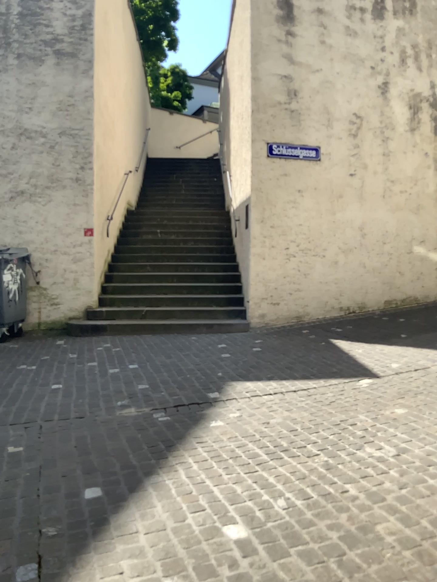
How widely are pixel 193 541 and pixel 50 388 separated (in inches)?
117

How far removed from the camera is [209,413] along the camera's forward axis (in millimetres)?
3758

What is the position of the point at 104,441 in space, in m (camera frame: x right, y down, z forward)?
(-0.76, 1.01, 3.21)

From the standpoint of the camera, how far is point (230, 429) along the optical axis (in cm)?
338

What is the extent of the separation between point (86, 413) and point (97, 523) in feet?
5.67

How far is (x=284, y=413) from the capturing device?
3.66m

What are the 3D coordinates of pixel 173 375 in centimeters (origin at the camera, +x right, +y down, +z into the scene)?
(-48, 89, 499)

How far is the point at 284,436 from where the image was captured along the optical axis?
318 cm

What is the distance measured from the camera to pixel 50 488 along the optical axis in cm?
253

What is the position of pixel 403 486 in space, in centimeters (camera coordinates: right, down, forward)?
(93, 100, 244)

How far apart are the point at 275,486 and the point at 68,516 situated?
103 cm

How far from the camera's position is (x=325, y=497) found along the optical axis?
7.75 ft

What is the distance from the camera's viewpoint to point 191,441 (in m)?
3.18

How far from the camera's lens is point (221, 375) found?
497 cm

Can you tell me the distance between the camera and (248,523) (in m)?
2.16
